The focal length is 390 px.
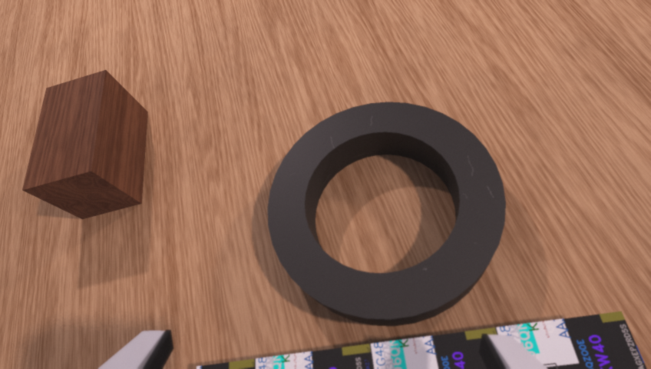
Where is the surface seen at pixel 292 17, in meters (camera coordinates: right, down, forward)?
(-0.025, -0.129, 0.301)

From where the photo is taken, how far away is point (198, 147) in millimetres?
263

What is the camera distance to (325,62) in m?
0.273

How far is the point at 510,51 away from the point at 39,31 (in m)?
0.410

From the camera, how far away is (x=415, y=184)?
0.713 ft

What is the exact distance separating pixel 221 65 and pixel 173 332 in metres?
0.189

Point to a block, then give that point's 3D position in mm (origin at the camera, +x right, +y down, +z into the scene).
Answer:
(88, 147), at (-135, -21, 221)

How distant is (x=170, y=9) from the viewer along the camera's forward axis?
33.9 cm

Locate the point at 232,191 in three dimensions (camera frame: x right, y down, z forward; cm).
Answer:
(-5.8, 0.5, 24.1)

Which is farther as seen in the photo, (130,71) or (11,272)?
(130,71)

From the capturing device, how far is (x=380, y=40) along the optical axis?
0.271m

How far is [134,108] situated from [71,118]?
44 mm

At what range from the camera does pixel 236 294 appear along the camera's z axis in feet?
0.691

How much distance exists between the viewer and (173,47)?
0.315 m

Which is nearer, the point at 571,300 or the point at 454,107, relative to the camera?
the point at 571,300

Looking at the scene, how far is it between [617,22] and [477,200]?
160 millimetres

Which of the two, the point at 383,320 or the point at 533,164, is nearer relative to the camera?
the point at 383,320

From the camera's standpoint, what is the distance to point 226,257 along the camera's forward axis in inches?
8.73
